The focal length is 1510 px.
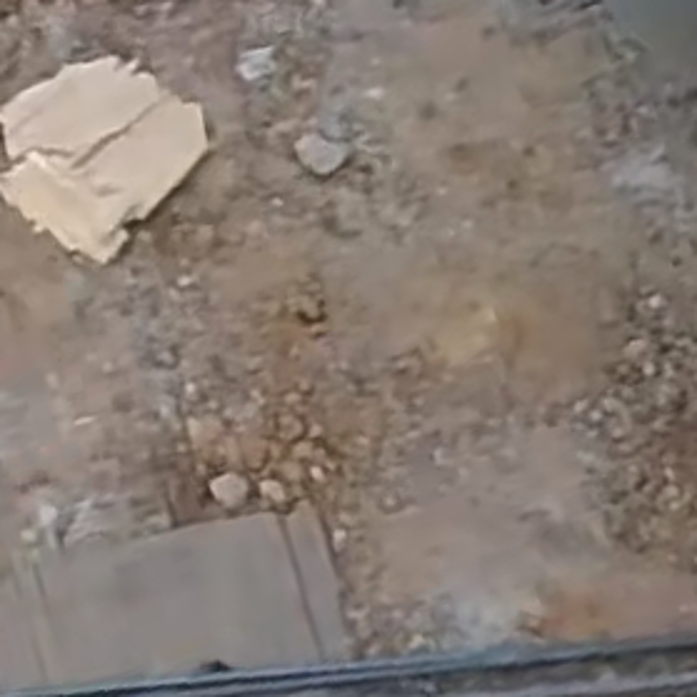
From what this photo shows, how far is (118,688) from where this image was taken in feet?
2.450

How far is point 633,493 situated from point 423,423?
0.121 m

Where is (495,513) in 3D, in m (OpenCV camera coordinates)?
(0.079, 0.089, 0.840)

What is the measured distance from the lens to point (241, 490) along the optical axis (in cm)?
83.6

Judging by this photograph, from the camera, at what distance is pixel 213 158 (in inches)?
37.33

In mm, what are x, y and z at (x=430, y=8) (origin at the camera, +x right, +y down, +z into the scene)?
(56, -232, 1033)

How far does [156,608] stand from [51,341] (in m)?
0.183

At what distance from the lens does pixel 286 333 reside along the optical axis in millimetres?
895

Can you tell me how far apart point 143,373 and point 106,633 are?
0.551 ft

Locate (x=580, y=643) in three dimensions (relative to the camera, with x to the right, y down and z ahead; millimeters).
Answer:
(116, 148, 787)

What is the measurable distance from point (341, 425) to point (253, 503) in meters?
0.072

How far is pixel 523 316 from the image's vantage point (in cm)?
91.4

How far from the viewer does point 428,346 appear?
2.946ft

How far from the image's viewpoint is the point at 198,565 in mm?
789

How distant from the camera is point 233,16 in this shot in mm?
1009

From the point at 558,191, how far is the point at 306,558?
300mm

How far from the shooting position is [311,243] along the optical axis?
0.931m
